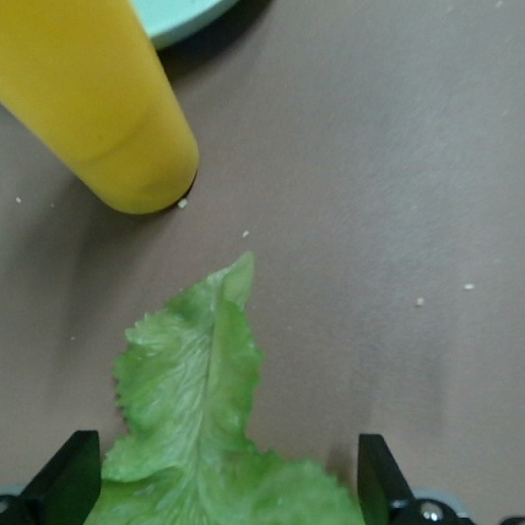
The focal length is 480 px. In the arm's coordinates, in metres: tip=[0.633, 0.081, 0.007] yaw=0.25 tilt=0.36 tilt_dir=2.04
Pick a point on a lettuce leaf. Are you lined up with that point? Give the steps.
Lettuce leaf: pixel (191, 496)
Spot straight below the gripper: (231, 447)
Gap right in the image: about -0.009 m
Gap up in the image: about -0.012 m
Image right, in the arm's axes = (cos(yaw), sin(yaw)) = (cos(0.25), sin(0.25)) = (0.969, 0.247)
Image up, in the arm's axes = (-sin(yaw), cos(yaw)) = (-0.247, 0.969)
Move = gap right * image right + gap up * image up = -0.009 * (0.969, 0.247) + (-0.012) * (-0.247, 0.969) = (-0.006, -0.014) m
Goal = tip + move = (0.633, 0.081) + (-0.006, -0.014) = (0.627, 0.067) m
Distance to move = sqrt((-0.006)^2 + (-0.014)^2) = 0.015 m
Lined up (within 0.02 m)? 0.015 < 0.02, so yes
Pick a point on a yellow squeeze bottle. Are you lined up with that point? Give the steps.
Yellow squeeze bottle: pixel (60, 50)
Spot straight below the gripper: (231, 447)
Gap right in the image: about -0.027 m
Gap up in the image: about 0.096 m
Image right, in the arm's axes = (cos(yaw), sin(yaw)) = (cos(0.25), sin(0.25)) = (0.969, 0.247)
Image up, in the arm's axes = (-sin(yaw), cos(yaw)) = (-0.247, 0.969)
Move = gap right * image right + gap up * image up = -0.027 * (0.969, 0.247) + 0.096 * (-0.247, 0.969) = (-0.050, 0.086) m
Goal = tip + move = (0.633, 0.081) + (-0.050, 0.086) = (0.583, 0.167) m
Distance to move = sqrt((-0.050)^2 + 0.086^2) = 0.099 m
Lined up (within 0.02 m)? 0.099 >= 0.02, so no
